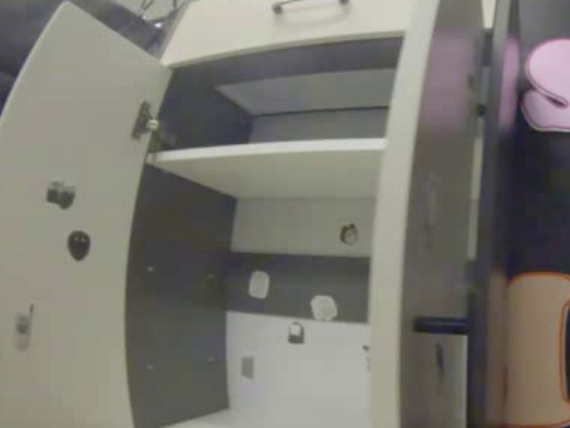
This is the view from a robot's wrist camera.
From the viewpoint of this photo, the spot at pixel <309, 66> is 674 mm away.
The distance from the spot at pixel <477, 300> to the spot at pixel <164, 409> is 559 mm.
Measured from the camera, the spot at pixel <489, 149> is 450 mm away.
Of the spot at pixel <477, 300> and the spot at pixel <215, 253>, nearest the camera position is the spot at pixel <477, 300>.
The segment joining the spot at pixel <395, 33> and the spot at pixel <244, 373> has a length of 710 mm.
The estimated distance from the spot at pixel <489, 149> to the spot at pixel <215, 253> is 573 mm.
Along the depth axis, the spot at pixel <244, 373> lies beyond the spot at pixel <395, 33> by 340 mm.
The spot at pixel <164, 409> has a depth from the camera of 715 mm.
